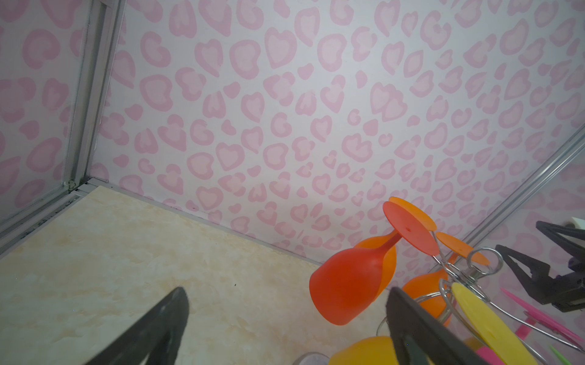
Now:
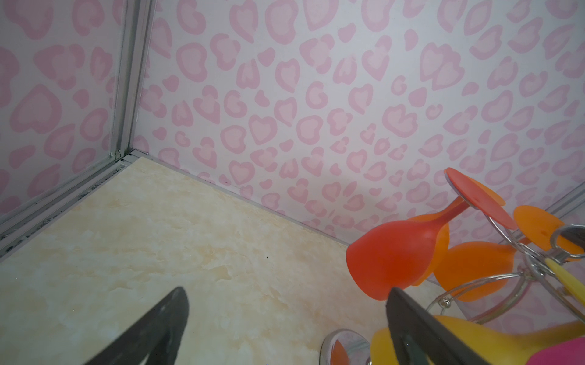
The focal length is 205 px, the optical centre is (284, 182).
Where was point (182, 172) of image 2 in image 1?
[145, 200]
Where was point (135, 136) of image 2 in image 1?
[93, 164]
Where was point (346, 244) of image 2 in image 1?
[315, 263]
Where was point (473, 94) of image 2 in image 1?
[415, 125]
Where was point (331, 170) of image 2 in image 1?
[297, 193]
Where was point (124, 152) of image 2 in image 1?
[80, 181]
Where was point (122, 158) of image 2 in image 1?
[77, 187]
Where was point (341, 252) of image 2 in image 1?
[309, 274]
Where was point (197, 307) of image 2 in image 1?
hidden
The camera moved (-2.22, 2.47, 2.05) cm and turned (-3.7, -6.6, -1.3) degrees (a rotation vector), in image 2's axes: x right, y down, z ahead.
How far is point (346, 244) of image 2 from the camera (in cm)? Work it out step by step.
In image 1: (315, 263)
Lens distortion: small
Corrected for the turn = (315, 263) rotated by (3.7, 6.6, 1.3) degrees = (337, 251)
Parallax in x = 337 − 346 = -9 px, too small to triangulate
Depth by eye ≈ 67.8 cm
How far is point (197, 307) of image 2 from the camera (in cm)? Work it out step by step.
In image 1: hidden, so can't triangulate
Depth by eye ≈ 32.1 cm
